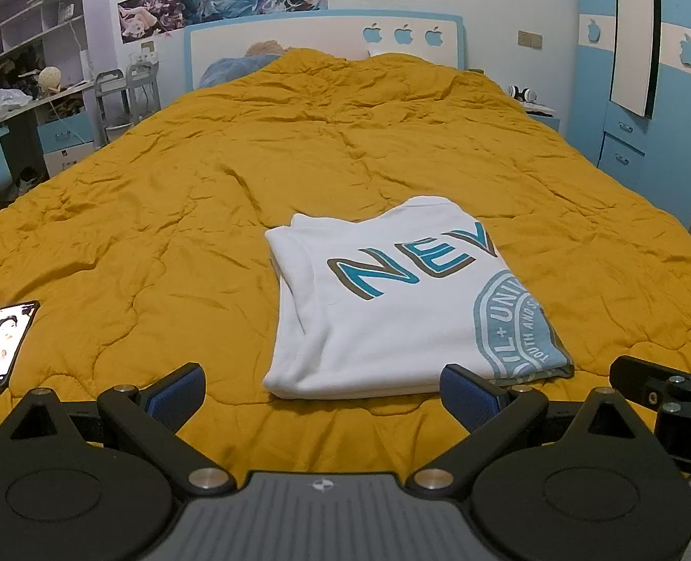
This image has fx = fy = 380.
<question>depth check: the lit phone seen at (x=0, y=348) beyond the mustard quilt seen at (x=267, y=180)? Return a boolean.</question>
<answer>false</answer>
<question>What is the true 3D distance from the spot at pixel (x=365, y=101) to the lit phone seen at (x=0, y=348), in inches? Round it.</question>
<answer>55 in</answer>
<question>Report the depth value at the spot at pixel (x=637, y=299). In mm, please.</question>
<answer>353 mm</answer>
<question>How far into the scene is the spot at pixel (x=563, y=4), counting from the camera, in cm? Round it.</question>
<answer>157 cm</answer>
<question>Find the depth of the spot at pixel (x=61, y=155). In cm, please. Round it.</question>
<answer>174 cm</answer>
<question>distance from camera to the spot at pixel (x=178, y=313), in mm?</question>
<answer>358 mm</answer>
